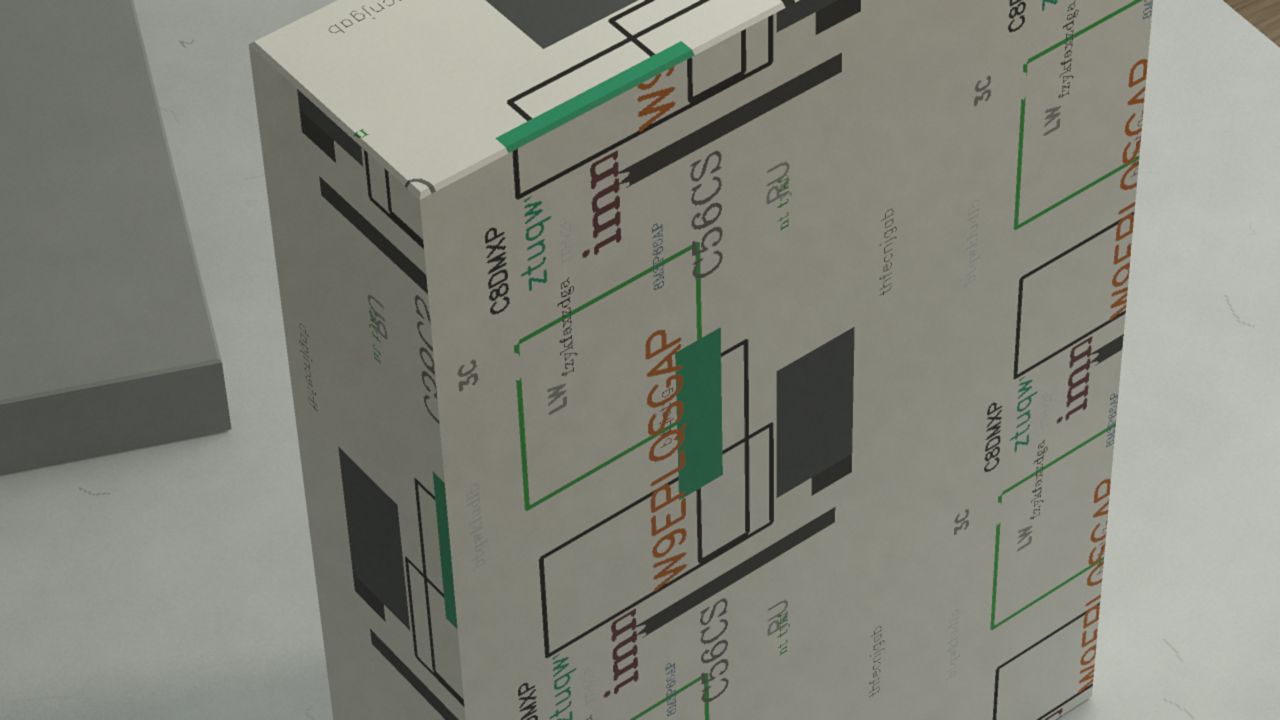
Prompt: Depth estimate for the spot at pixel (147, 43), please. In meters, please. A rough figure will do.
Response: Close to 1.09 m.

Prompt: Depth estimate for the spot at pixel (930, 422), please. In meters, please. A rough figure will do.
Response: Close to 0.80 m.

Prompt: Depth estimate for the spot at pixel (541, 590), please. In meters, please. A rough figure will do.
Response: Close to 0.74 m.

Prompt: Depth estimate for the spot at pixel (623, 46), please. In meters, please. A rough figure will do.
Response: Close to 0.68 m.

